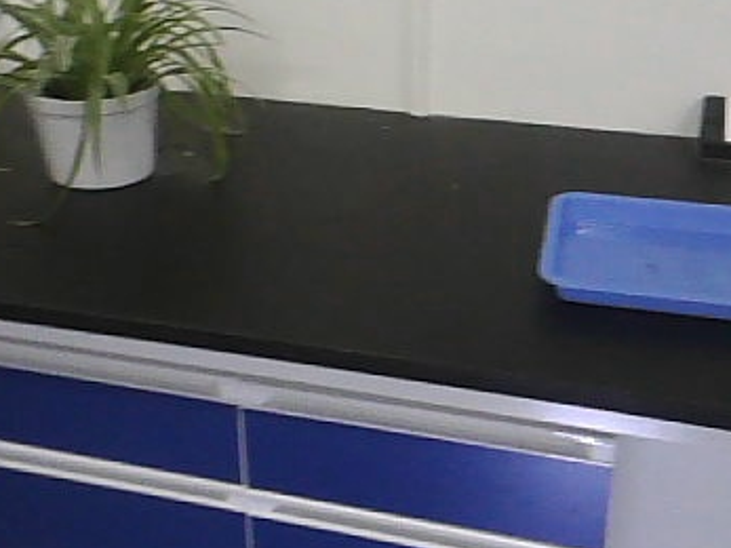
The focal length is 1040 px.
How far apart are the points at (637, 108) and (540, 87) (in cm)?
14.8
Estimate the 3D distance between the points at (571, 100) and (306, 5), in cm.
43.4
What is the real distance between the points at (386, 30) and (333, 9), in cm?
8.8
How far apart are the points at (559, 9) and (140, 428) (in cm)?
86.2
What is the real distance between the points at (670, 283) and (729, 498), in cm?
41.4
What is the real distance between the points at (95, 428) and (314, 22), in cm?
77.4
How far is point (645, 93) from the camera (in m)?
1.542
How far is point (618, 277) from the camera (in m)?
1.146
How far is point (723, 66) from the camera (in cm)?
151.1
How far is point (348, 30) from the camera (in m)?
1.603
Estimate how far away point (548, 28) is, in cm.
153.1
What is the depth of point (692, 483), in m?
1.388
